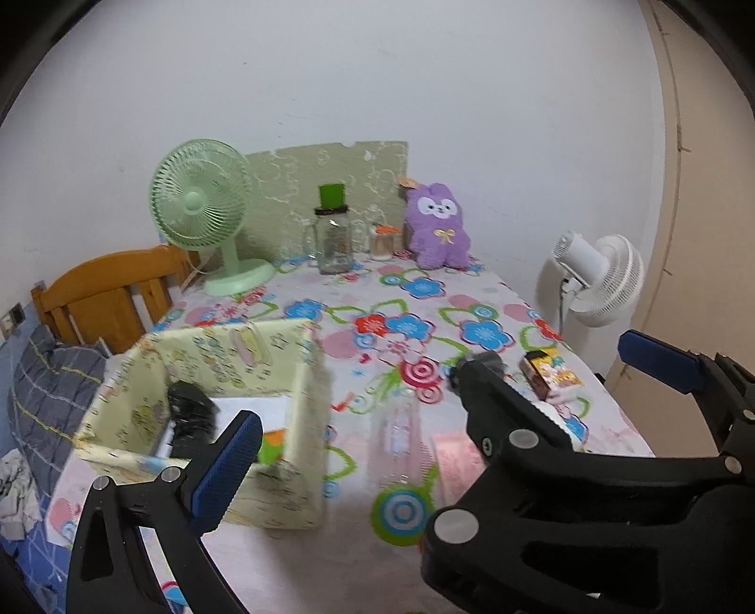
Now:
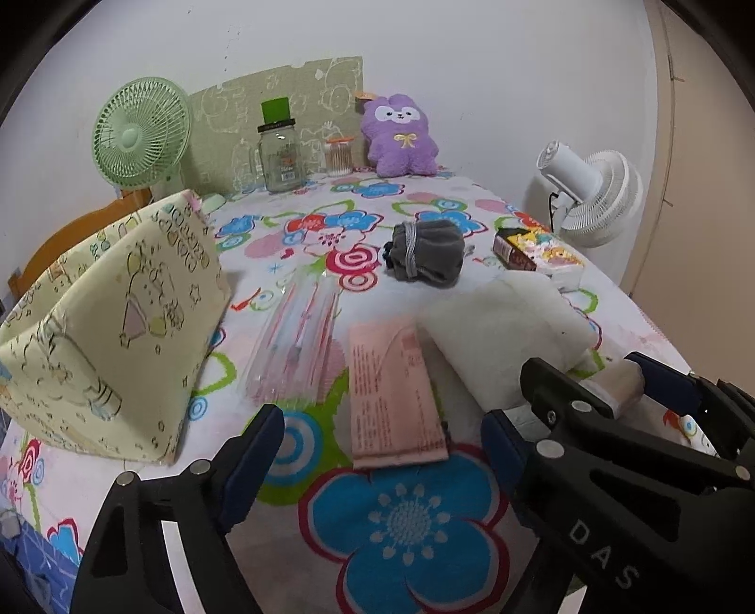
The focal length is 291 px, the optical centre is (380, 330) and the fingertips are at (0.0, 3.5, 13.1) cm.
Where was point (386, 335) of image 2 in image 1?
[457, 442]
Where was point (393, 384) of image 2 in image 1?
[467, 475]
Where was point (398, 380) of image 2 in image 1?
[469, 473]
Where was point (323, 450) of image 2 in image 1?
[428, 514]
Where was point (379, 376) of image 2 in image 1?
[458, 470]
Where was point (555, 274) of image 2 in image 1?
[562, 393]
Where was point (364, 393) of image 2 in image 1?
[450, 480]
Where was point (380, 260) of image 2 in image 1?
[441, 375]
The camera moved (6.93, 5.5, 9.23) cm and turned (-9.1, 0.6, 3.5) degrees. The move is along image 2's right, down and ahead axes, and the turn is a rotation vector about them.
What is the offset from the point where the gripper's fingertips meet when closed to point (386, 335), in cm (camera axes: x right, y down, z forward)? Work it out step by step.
In image 1: (457, 442)
Lens distortion: too large to triangulate
Depth by eye ≈ 16.2 cm
Right of the camera = (x − centre x) × depth ÷ focal length = (386 − 380) × 16.2 ÷ 291 = 0.3 cm
Down from the camera = (y − centre y) × depth ÷ focal length = (335 − 330) × 16.2 ÷ 291 = 0.3 cm
Offset = (right, down, depth) − fingertips = (0.3, 0.3, 16.2) − (0.0, 3.5, 13.1) = (0.3, -3.2, 3.1) cm
If I closed now, would that point be between the fingertips? no
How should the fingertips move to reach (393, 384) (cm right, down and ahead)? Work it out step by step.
In image 1: (467, 475)
Lens distortion: too large to triangulate
Depth by eye ≈ 13.6 cm
Right of the camera = (x − centre x) × depth ÷ focal length = (393 − 380) × 13.6 ÷ 291 = 0.6 cm
Down from the camera = (y − centre y) × depth ÷ focal length = (384 − 330) × 13.6 ÷ 291 = 2.5 cm
Offset = (right, down, depth) − fingertips = (0.6, 2.5, 13.6) − (0.0, 3.5, 13.1) = (0.6, -1.0, 0.5) cm
If I closed now, would that point be between the fingertips? maybe
